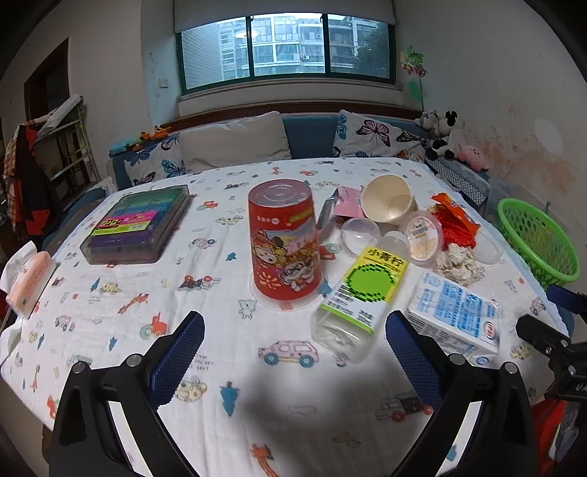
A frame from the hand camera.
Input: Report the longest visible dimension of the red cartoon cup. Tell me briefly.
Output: 121mm end to end.
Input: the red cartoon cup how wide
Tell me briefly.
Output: Maybe 60mm.
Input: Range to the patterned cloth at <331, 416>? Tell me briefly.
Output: Roughly 145mm from the viewpoint.
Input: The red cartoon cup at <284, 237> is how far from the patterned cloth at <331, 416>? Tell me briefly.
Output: About 156mm apart.
